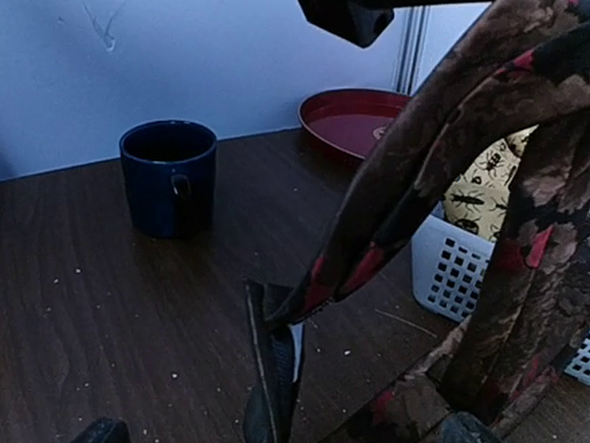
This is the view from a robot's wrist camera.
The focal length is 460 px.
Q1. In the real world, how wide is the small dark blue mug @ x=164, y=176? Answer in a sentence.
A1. From the image, the width of the small dark blue mug @ x=164, y=176 is estimated at 7.9 cm.

